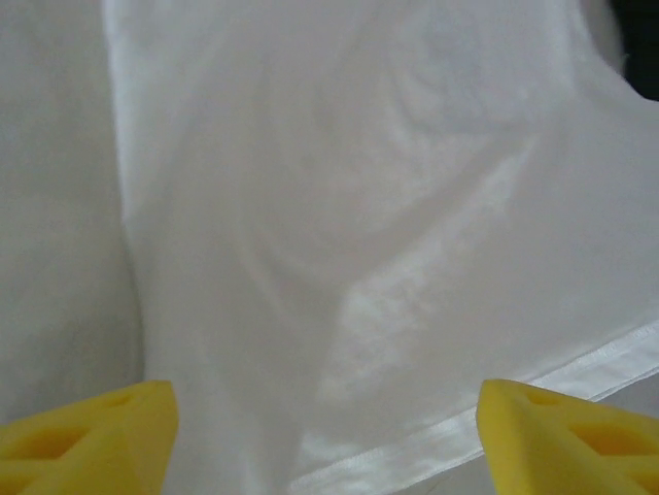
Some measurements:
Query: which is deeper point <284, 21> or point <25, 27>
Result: point <284, 21>
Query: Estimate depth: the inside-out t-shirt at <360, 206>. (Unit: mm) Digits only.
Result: 223
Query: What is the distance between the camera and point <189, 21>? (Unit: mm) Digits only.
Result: 195
